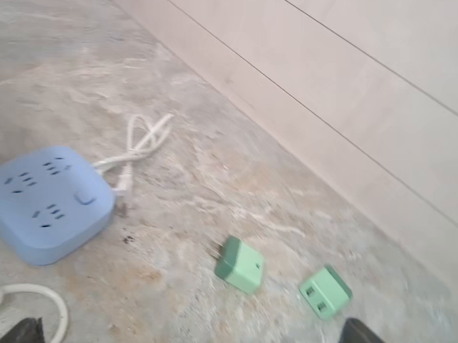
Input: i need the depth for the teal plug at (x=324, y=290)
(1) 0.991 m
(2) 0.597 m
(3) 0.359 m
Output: (3) 0.359 m
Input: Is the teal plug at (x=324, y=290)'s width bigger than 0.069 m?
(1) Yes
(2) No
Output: (2) No
